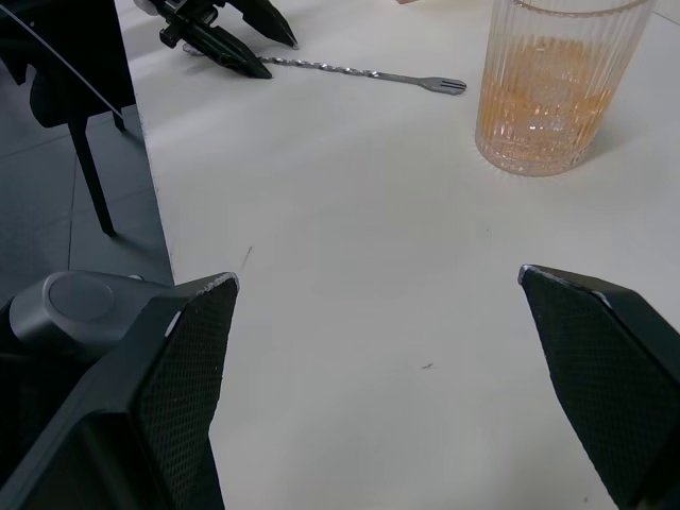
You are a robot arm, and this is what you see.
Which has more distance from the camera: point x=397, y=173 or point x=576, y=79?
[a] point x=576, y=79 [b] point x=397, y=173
b
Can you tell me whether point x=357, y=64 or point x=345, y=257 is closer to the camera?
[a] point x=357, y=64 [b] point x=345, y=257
b
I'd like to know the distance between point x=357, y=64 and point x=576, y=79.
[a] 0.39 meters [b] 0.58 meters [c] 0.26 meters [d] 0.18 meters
d
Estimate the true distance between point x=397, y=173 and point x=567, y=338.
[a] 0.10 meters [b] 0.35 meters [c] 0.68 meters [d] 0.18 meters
d
